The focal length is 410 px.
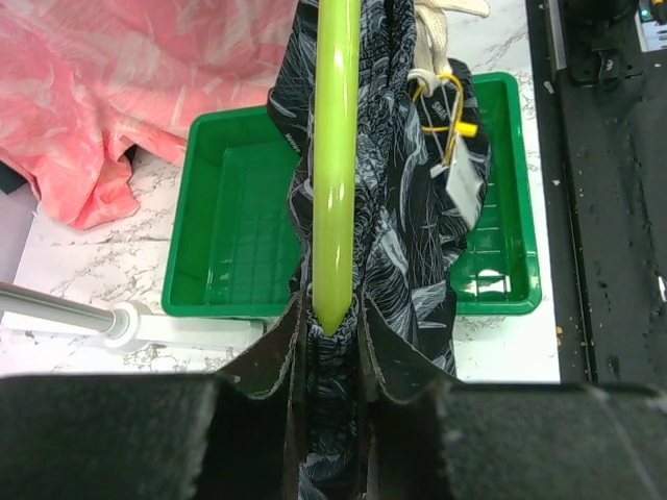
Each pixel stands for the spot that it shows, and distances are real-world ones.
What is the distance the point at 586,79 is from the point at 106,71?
1.727ft

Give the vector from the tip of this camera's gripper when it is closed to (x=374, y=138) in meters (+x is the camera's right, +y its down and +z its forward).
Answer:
(0.015, -0.061, 0.004)

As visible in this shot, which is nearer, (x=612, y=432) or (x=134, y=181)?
(x=612, y=432)

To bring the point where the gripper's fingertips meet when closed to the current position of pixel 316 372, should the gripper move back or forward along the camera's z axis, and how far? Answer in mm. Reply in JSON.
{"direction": "back", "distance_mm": 33}

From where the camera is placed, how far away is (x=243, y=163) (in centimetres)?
53.3

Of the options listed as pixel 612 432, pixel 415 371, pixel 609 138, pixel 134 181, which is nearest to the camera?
pixel 612 432

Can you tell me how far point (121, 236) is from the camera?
556 millimetres

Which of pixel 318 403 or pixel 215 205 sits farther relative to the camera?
pixel 215 205

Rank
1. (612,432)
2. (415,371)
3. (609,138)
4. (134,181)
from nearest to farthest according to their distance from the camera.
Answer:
(612,432) → (415,371) → (609,138) → (134,181)

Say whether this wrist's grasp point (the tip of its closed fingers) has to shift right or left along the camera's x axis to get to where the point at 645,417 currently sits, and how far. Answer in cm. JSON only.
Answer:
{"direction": "right", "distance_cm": 2.6}

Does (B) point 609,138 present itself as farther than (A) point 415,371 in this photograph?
Yes

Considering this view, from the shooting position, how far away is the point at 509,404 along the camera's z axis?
1.29 inches

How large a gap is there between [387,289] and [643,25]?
50.1 centimetres

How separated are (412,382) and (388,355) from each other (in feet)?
0.055

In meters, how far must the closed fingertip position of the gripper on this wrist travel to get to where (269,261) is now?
0.342

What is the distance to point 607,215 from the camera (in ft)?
1.318

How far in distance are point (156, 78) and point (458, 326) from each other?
439 mm

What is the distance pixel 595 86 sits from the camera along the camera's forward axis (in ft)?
1.455

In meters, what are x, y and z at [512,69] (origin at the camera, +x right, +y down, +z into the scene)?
(0.205, -0.217, 0.480)

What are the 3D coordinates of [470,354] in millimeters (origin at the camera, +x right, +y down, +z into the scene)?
(128, 100, 397)

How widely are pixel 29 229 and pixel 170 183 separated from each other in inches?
9.80

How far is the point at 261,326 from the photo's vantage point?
17.24 inches

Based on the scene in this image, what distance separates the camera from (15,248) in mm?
596

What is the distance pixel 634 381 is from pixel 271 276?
0.368 metres

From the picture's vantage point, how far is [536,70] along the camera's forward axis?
48.7cm

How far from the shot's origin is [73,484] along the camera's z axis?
0.096 feet

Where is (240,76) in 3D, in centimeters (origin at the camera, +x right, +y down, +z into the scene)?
(-12.4, -21.8, 50.5)
